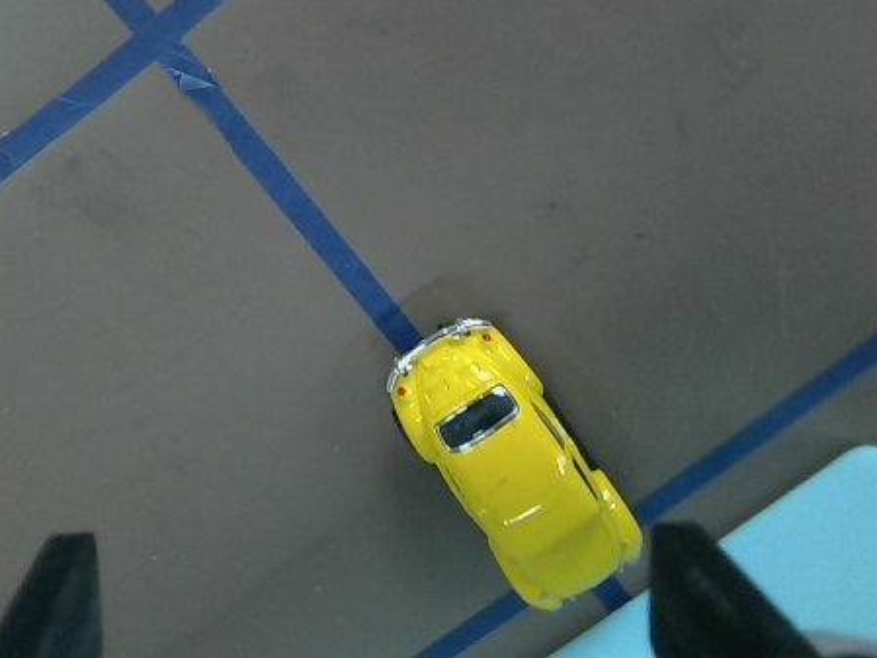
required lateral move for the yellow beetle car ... right
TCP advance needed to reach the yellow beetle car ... 12.3 cm
